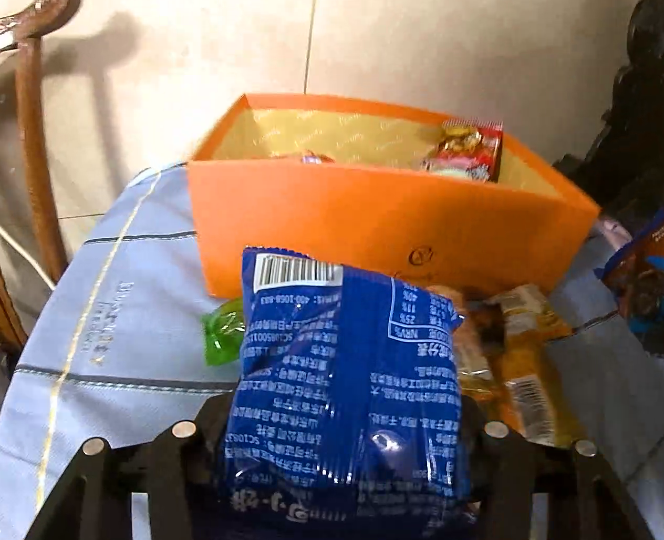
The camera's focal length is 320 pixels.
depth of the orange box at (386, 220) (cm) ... 20.7
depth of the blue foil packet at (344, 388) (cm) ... 7.9
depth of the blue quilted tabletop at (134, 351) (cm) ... 19.9
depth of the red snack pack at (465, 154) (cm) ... 35.6
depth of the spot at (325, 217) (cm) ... 20.3
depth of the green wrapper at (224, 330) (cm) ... 19.2
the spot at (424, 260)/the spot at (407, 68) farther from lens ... spot at (407, 68)
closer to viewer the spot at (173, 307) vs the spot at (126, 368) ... spot at (126, 368)
